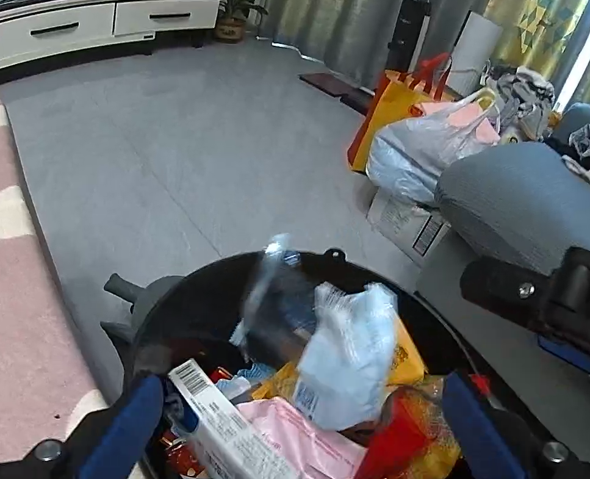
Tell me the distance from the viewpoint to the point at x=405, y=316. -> About 27.2 centimetres
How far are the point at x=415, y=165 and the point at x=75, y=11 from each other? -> About 160.6 centimetres
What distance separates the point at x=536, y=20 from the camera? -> About 120.1 centimetres
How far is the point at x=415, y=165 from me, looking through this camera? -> About 87.2 centimetres
